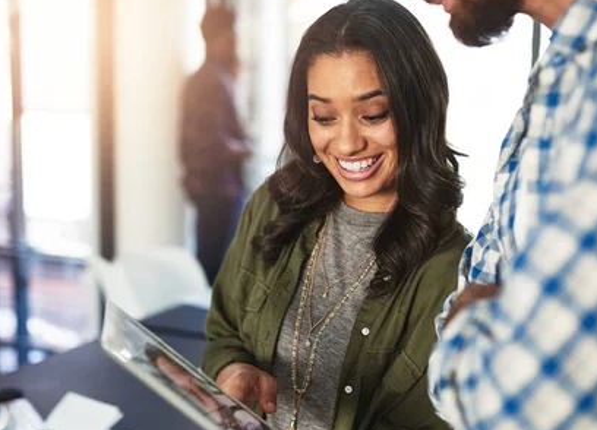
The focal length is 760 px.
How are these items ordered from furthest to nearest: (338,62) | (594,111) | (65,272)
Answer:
(65,272) > (338,62) > (594,111)

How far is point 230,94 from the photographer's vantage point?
4458 mm

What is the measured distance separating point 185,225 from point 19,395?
2.98m

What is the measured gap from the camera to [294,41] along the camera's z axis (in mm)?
4715

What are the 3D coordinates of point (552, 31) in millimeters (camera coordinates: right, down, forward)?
(270, -196, 796)

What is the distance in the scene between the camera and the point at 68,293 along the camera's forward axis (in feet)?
15.5

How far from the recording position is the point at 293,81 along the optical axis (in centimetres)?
149

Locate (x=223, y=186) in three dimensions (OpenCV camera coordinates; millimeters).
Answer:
(-455, -173, 4638)

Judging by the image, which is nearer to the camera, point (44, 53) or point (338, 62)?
point (338, 62)

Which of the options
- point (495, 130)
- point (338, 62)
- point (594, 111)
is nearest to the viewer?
point (594, 111)

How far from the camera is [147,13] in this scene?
4532 millimetres

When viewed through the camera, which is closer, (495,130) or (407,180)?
(407,180)

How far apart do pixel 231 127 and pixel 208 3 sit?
0.86m

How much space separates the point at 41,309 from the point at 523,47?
10.4 feet

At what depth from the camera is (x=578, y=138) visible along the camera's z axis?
2.20 feet

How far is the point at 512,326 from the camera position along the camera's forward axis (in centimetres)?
66

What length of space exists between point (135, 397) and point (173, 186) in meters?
2.90

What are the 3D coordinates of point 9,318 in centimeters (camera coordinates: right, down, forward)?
(-169, 61, 457)

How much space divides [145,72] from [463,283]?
3.87m

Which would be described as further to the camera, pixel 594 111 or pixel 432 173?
pixel 432 173

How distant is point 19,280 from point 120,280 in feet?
4.58

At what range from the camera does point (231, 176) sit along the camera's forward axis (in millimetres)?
4663

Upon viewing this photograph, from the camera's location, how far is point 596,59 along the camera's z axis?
716 mm
